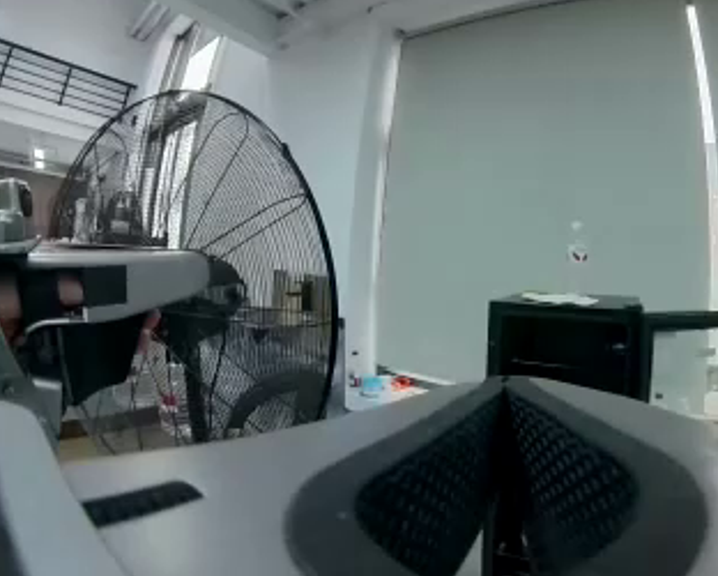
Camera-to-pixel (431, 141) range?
The camera is 2.0 metres from pixel (431, 141).

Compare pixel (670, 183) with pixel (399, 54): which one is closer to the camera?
Pixel (670, 183) is nearer the lens.

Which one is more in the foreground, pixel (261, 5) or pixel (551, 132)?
Pixel (551, 132) is the nearer one.

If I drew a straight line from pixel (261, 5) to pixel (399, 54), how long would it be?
It's about 1.5 metres.

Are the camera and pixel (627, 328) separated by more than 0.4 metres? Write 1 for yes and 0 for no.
1

